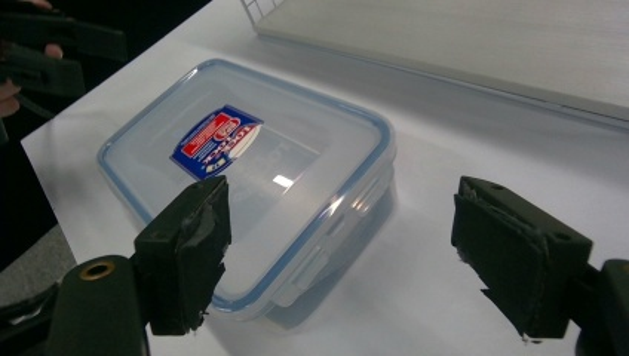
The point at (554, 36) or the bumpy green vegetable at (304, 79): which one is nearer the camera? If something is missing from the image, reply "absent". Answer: absent
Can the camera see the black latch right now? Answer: no
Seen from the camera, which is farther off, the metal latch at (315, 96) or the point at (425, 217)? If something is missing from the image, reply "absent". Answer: absent
Let me know the depth of the side latch at (315, 261). If something is missing from the image, reply "absent". Answer: about 145 mm
How far from the camera would you say the point at (34, 146) is? Answer: about 408 mm
What's the spatial distance between the container at (252, 171) and the point at (488, 68)? If something is missing from the image, reply "absent". Answer: about 200 mm
